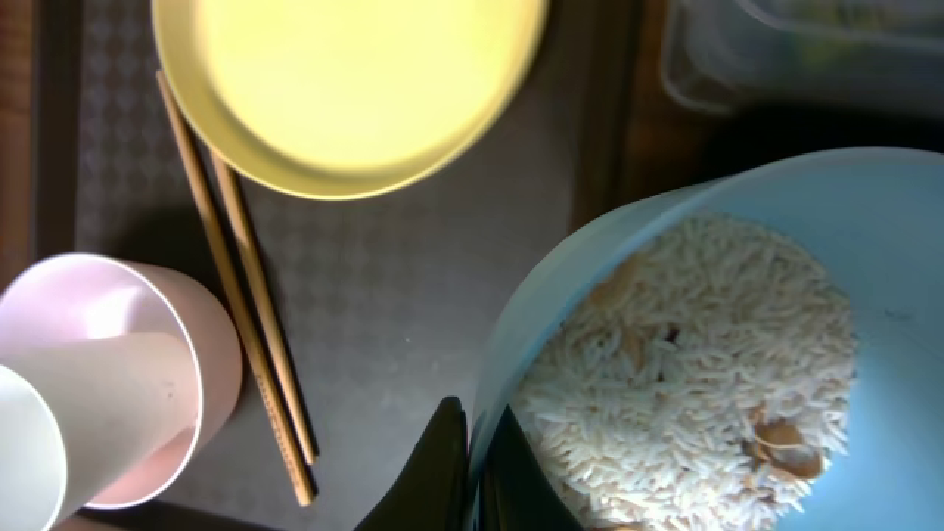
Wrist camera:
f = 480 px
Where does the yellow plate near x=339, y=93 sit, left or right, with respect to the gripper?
That's left.
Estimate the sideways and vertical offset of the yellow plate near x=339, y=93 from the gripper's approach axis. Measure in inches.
Aligning the claw with the yellow plate near x=339, y=93 in gripper coordinates takes 2.4 in left and 2.0 in up.
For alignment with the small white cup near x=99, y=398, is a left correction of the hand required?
yes
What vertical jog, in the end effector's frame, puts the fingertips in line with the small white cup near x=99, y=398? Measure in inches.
The TCP, moving up or down in the gripper's frame to center on the small white cup near x=99, y=398, needs to go 2.3 in down.
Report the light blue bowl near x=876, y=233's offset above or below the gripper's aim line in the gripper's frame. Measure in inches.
The up/down offset of the light blue bowl near x=876, y=233 from the tool axis, in gripper coordinates, is 1.5 in up.
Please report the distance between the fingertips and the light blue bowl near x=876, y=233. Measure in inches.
About 3.6 in from the light blue bowl near x=876, y=233.
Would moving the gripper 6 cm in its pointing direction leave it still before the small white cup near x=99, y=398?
yes
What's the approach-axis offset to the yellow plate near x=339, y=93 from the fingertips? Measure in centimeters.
16.9 cm more.
